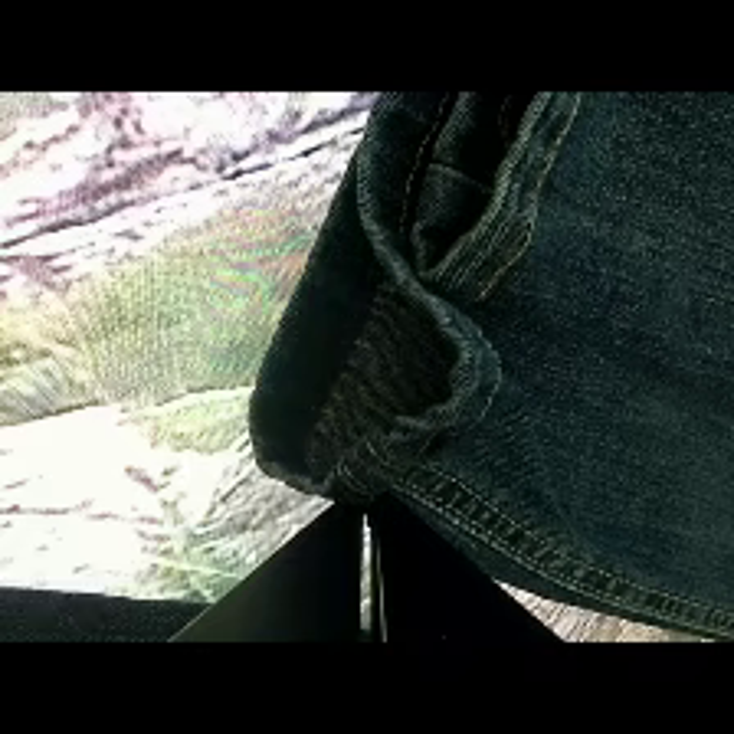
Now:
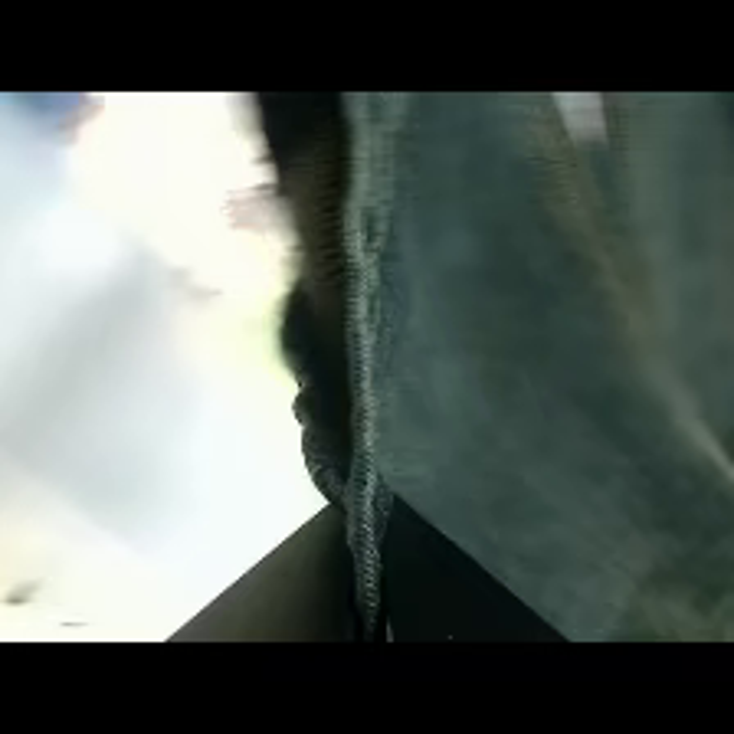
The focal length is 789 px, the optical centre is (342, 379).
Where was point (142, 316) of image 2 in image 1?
out of view
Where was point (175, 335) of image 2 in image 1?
out of view
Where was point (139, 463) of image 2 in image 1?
out of view
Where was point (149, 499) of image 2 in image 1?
out of view
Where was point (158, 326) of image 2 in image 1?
out of view
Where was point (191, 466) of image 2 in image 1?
out of view
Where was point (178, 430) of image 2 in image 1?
out of view
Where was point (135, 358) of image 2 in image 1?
out of view
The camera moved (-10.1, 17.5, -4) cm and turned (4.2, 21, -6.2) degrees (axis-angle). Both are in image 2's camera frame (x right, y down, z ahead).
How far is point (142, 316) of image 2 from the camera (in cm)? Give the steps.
Match in image 1: out of view, so can't triangulate
Depth ≈ 20.8 cm
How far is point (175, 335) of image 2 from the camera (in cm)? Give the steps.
Match in image 1: out of view, so can't triangulate
Depth ≈ 21.6 cm
